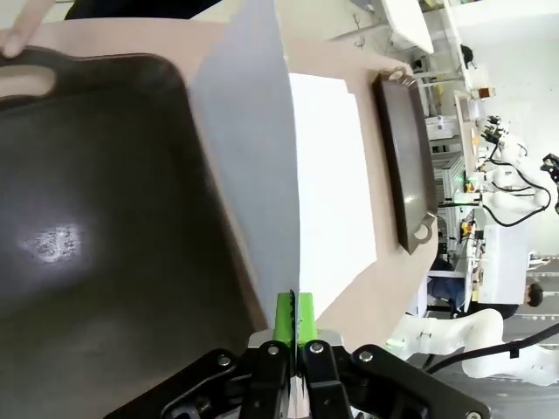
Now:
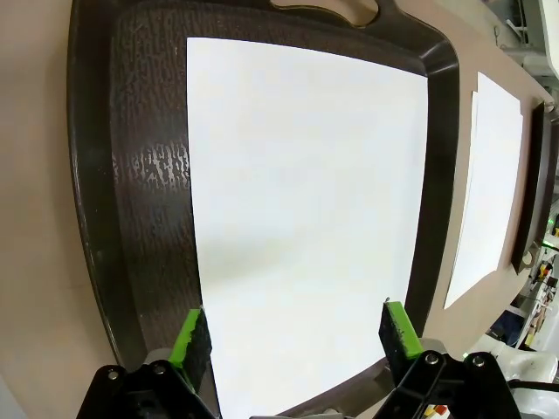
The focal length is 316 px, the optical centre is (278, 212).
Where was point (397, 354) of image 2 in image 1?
on the gripper
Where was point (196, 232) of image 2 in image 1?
out of view
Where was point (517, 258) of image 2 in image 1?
[403, 239]
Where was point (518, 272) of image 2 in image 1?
[411, 252]
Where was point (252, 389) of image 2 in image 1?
out of view
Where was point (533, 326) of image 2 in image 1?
[476, 281]
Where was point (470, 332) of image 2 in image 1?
[372, 330]
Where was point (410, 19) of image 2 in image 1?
[96, 60]
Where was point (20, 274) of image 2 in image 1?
out of view
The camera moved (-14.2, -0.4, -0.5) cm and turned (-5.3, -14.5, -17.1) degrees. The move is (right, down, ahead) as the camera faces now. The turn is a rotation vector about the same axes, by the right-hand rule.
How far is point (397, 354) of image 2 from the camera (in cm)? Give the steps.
Match in image 1: it moves with the camera, so can't triangulate
Estimated depth ≈ 10.5 cm
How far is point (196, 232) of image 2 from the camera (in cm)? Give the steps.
Match in image 1: out of view, so can't triangulate
Estimated depth ≈ 16.8 cm
